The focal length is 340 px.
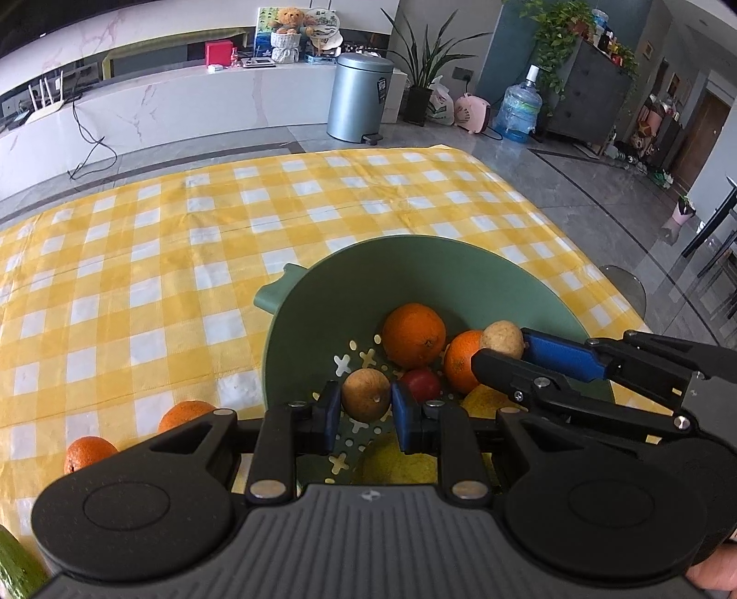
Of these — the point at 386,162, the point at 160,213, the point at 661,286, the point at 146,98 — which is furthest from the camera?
the point at 661,286

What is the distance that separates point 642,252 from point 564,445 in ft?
6.863

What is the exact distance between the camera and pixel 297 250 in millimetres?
311

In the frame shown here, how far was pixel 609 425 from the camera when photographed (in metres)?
0.093

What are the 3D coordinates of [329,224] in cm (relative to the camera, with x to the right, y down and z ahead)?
(-4.2, -8.6, 34.4)

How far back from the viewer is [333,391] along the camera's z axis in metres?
0.136

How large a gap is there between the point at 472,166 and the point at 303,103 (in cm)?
126.2

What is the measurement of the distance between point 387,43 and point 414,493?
2148 mm

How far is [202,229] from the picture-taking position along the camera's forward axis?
30.7 cm

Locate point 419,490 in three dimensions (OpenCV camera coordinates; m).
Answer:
(0.010, 0.036, 0.061)

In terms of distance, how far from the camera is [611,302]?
360 millimetres

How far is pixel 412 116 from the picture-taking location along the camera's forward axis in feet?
5.780

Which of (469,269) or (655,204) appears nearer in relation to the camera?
(469,269)

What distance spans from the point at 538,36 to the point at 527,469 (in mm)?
2872

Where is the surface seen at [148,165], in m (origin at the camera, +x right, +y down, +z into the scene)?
(-0.906, -0.581, 1.099)

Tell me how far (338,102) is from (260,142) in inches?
15.50

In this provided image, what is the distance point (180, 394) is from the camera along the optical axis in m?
0.201

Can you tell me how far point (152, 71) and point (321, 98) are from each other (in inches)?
35.04

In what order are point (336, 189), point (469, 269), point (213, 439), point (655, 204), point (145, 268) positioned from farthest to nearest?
point (655, 204) > point (336, 189) > point (145, 268) > point (469, 269) > point (213, 439)

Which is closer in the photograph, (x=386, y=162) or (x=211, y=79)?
(x=386, y=162)

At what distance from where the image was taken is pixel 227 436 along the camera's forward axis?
84 mm

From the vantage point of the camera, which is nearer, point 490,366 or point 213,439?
point 213,439

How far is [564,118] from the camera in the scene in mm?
2130
